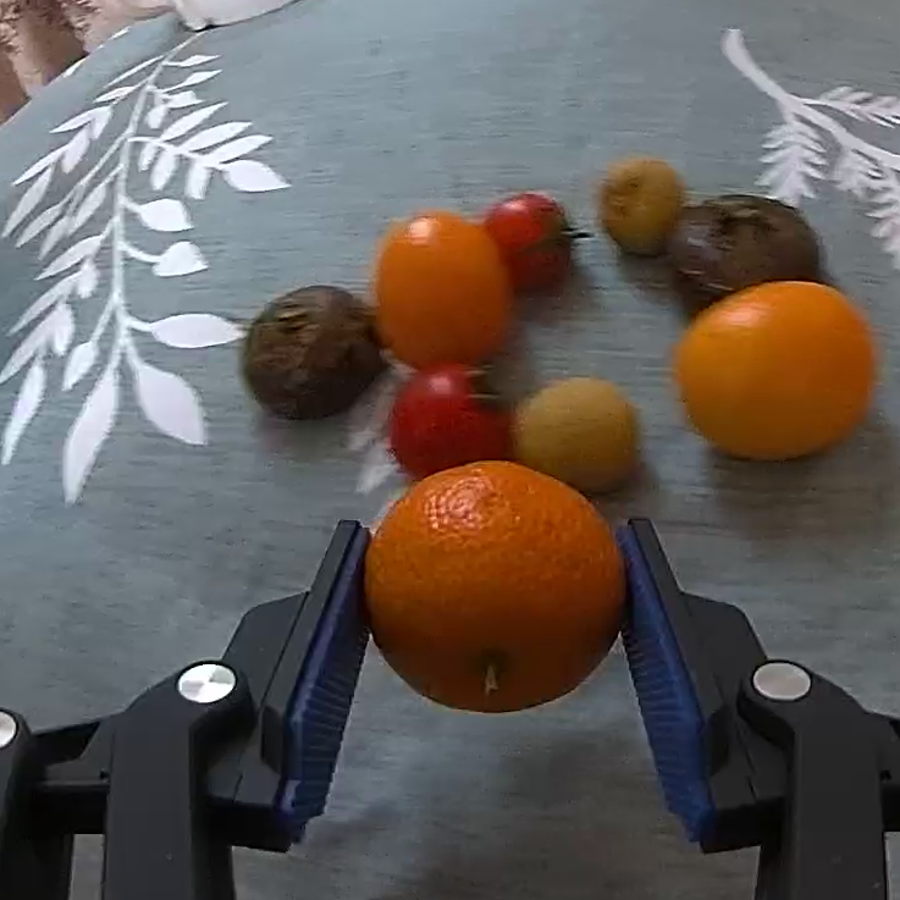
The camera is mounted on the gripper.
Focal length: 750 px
- Would a ruler show the larger orange at (490,569) as wider than 20 mm? Write 1 for yes and 0 for no.
= 1
